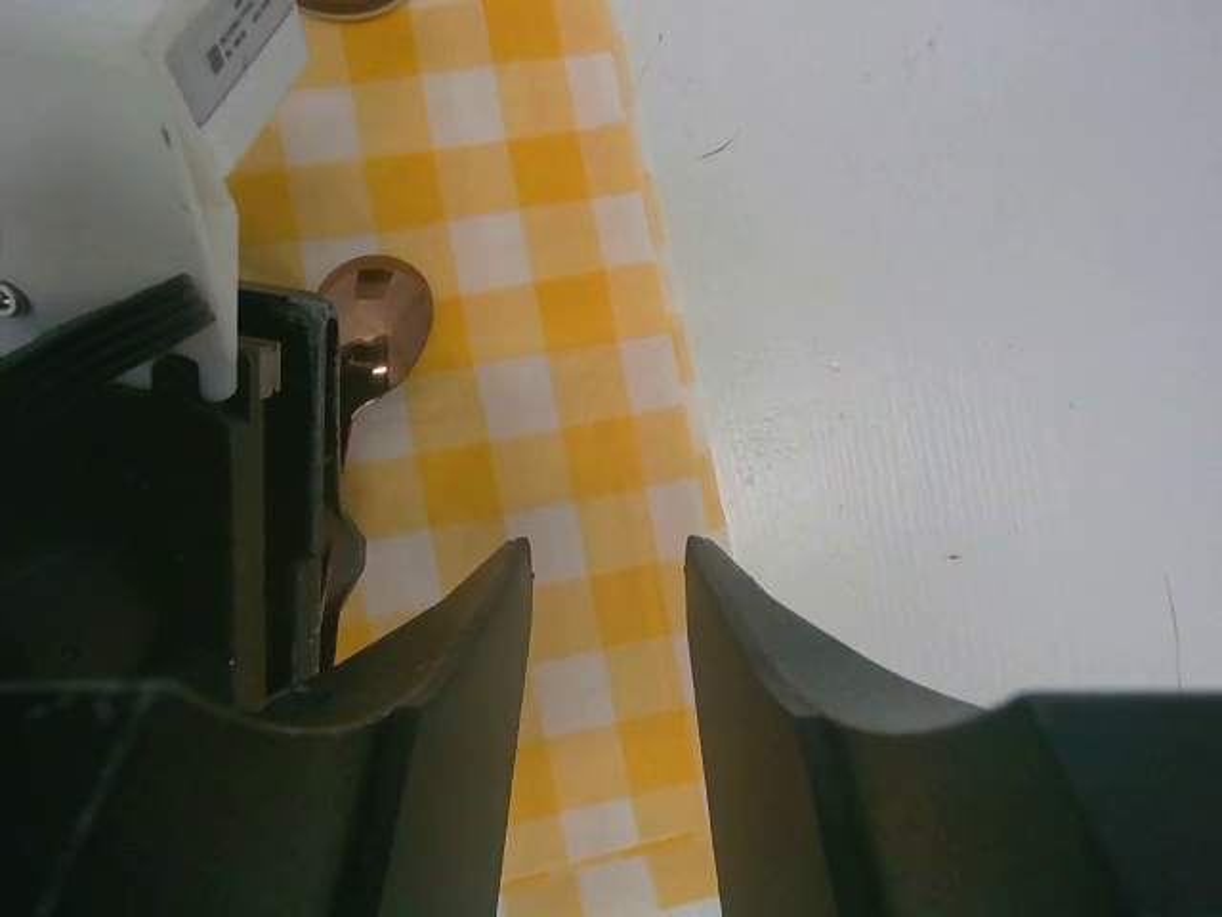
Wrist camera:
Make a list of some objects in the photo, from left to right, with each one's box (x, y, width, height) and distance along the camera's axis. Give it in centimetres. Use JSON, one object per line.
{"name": "yellow checkered cloth", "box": [231, 0, 493, 917], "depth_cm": 25.8}
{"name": "round metal object", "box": [321, 256, 112, 136], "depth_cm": 25.2}
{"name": "metal spoon", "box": [321, 256, 112, 401], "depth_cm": 25.2}

